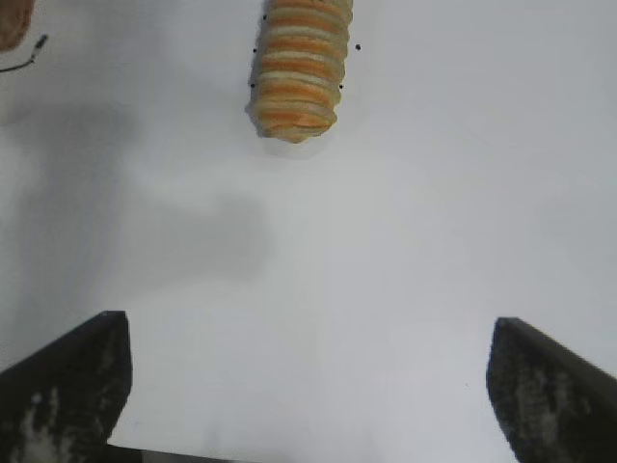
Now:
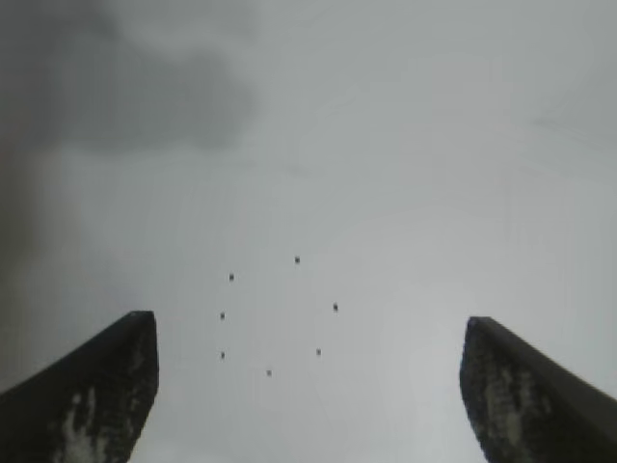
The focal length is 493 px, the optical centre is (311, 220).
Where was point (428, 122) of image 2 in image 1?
[467, 58]
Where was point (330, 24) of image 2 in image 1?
out of view
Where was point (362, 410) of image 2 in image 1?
[386, 384]
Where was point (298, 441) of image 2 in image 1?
[310, 417]
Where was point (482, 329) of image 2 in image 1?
on the gripper
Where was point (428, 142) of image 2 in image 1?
[466, 80]
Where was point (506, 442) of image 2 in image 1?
on the gripper
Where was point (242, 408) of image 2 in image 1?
[248, 375]
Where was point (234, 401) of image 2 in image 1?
[240, 367]
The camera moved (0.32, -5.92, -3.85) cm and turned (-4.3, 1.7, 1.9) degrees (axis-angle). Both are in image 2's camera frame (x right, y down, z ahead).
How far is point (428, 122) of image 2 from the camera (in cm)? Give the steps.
Match in image 1: (467, 58)
Lens distortion: small
With the camera's turn undone = (467, 58) rotated by (4.3, -1.7, -1.9) degrees = (449, 13)
Disparity in y = 13 − 122 = -109 px
Pixels from centre = 13 − 220 = -207 px
Depth = (focal length × move down − pixels from centre × move ahead) ÷ disparity = (493 × (-5.92) − (-207) × (-3.85)) ÷ (-109) = (-2918.56 − 796.95) ÷ (-109) = -3715.51 ÷ (-109) = 34.1 cm
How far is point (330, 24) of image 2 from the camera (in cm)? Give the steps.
Match in image 1: out of view, so can't triangulate
Depth by eye ≈ 33.9 cm
